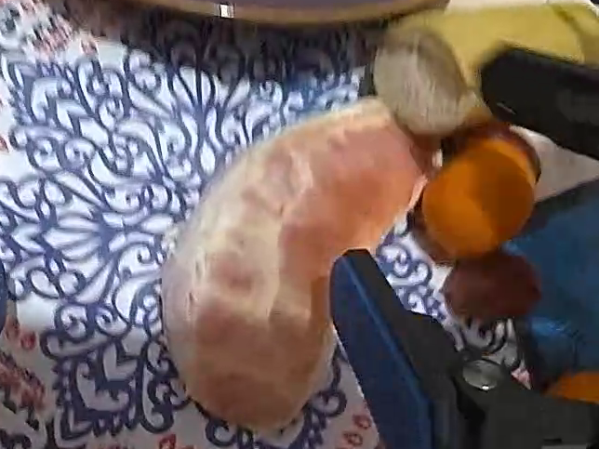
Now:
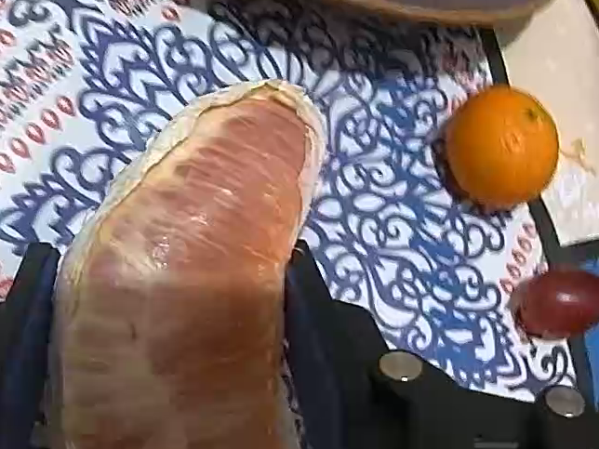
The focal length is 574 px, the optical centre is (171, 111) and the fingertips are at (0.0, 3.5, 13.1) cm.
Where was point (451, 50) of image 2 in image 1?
[363, 44]
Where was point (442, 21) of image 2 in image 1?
[348, 19]
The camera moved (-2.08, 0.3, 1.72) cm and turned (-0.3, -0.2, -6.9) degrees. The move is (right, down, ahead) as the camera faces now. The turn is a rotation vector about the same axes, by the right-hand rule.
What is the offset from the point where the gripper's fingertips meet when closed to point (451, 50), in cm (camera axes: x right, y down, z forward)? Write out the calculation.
Match in image 1: (363, 44)
Lens distortion: too large to triangulate
Depth ≈ 16.2 cm
Right of the camera ≈ 8.7 cm
Down from the camera ≈ -1.9 cm
Offset = (right, down, depth) − fingertips = (8.7, -1.9, 16.2) − (0.0, 3.5, 13.1) = (8.7, -5.4, 3.1) cm
Between the fingers? no
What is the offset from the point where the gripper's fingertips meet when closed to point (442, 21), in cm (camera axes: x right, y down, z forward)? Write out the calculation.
Match in image 1: (348, 19)
Lens distortion: too large to triangulate
Depth ≈ 12.9 cm
Right of the camera ≈ 6.7 cm
Down from the camera ≈ -2.2 cm
Offset = (right, down, depth) − fingertips = (6.7, -2.2, 12.9) − (0.0, 3.5, 13.1) = (6.7, -5.7, -0.2) cm
Between the fingers? no
